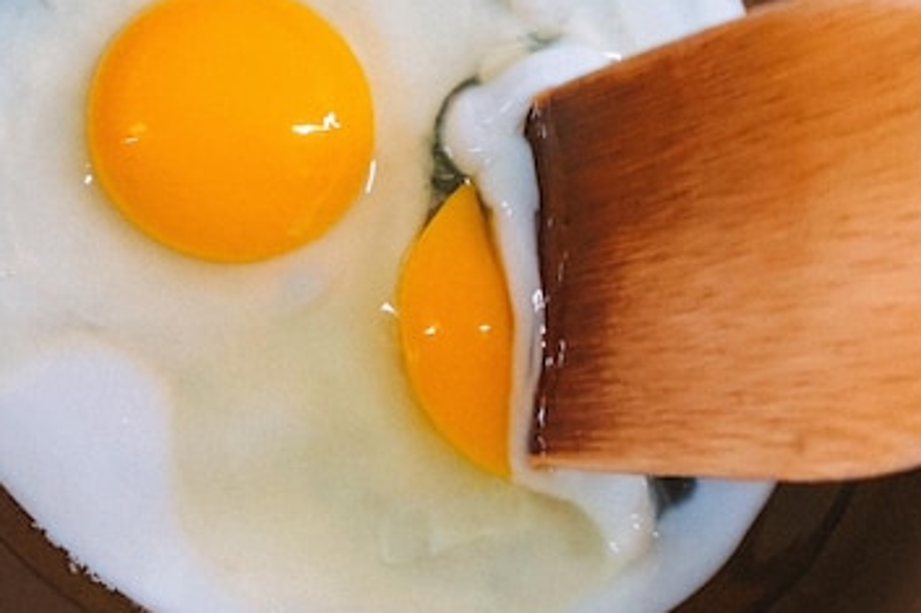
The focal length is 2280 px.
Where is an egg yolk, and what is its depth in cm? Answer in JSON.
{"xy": [460, 329], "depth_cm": 31.7}
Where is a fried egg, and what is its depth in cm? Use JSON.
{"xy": [290, 204], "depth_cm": 31.7}
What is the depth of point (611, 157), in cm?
30.2
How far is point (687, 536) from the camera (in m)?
0.326
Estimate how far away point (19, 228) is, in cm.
31.9
